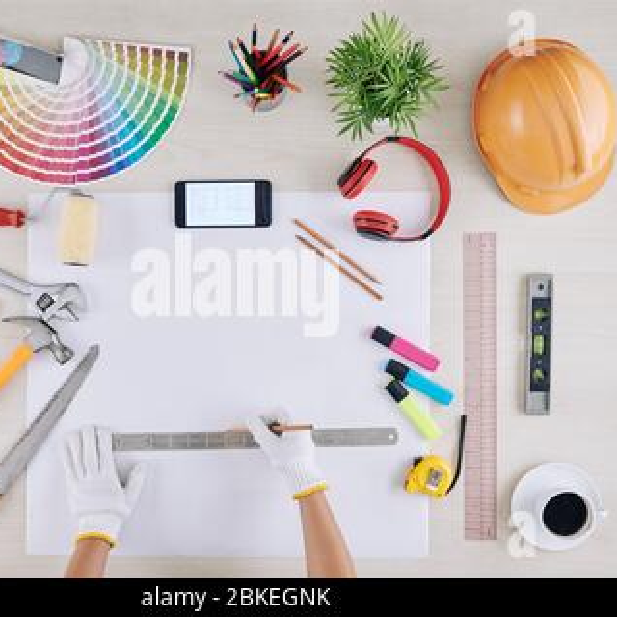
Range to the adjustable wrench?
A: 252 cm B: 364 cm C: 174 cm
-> C
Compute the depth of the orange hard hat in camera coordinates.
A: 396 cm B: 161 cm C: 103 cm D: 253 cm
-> B
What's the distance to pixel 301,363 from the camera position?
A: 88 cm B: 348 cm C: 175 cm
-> C
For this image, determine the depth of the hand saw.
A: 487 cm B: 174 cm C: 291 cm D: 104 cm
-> B
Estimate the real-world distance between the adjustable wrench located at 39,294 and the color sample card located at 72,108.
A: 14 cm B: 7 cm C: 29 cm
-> C
